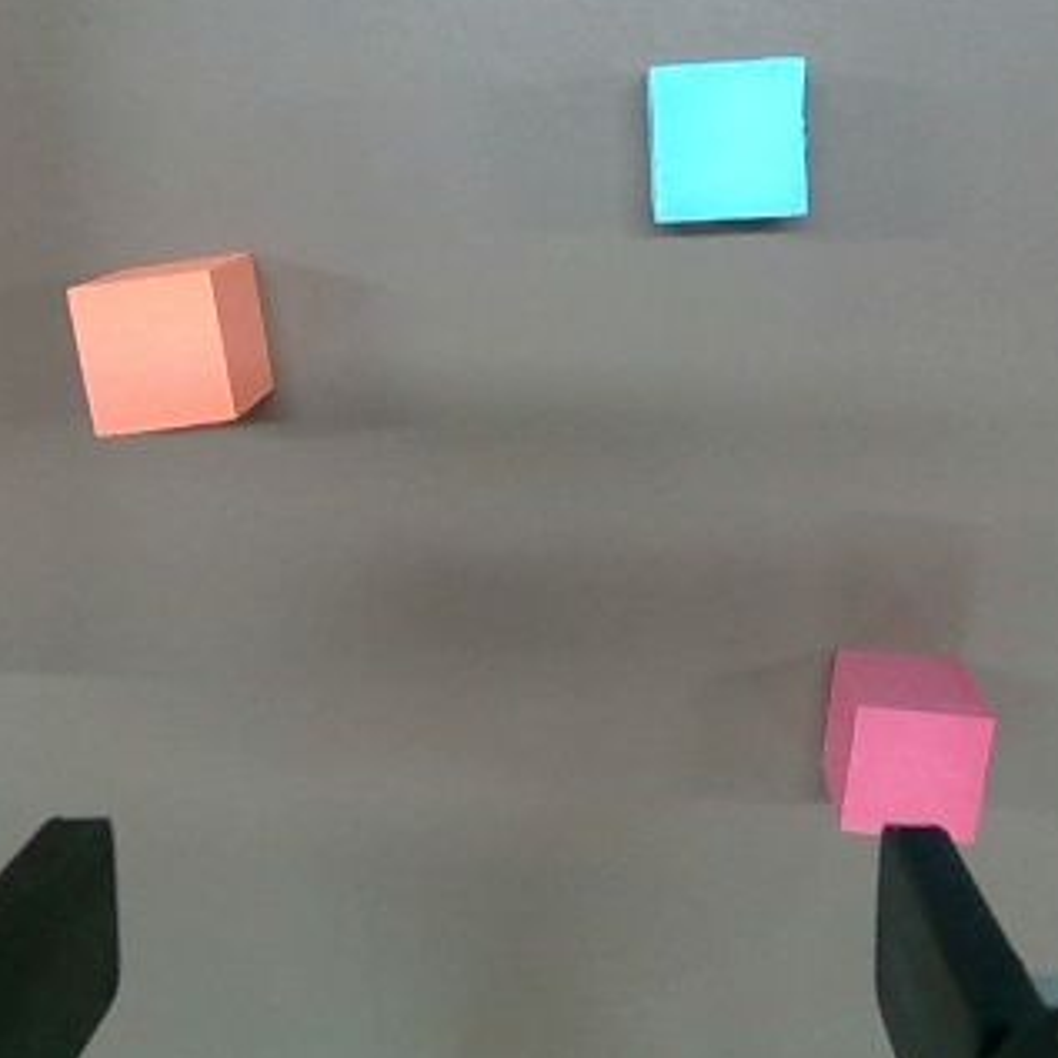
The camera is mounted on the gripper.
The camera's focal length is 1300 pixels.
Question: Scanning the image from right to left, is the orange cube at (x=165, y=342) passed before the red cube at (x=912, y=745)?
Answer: No

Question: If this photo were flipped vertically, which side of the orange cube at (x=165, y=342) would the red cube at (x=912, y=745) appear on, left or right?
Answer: Right

